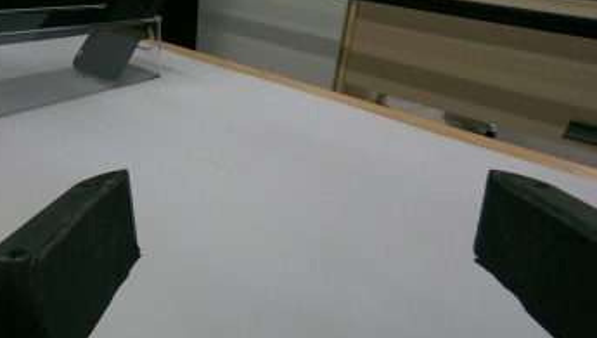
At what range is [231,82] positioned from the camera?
0.491m

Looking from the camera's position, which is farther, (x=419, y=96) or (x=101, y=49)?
(x=419, y=96)

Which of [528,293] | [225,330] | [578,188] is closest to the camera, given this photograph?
[528,293]

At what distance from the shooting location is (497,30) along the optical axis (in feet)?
4.138

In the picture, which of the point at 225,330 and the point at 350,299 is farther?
the point at 350,299

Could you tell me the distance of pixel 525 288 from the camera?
0.085 m

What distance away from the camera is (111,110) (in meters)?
0.370

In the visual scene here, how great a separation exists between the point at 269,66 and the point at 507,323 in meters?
1.608

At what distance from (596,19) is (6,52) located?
3.676 ft

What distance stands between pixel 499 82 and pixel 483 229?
1.417 m

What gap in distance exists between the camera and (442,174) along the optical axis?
0.343 metres

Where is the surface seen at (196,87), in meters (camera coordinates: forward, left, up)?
(0.458, 0.127, 0.101)

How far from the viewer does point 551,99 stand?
1.272 meters

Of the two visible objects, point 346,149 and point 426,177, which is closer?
point 426,177

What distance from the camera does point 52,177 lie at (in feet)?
0.848

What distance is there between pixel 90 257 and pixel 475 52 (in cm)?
146.6

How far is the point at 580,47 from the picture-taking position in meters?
1.178

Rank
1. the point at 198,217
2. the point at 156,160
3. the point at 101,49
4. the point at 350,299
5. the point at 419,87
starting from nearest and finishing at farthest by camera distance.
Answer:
the point at 350,299 → the point at 198,217 → the point at 156,160 → the point at 101,49 → the point at 419,87

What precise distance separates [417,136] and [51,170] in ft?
1.132

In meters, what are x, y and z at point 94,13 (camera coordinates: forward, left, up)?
(0.450, 0.257, 0.196)

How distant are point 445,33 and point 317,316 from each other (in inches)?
53.73

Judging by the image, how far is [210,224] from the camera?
9.47 inches

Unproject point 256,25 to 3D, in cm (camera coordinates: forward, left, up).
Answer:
(163.7, 18.5, 63.5)
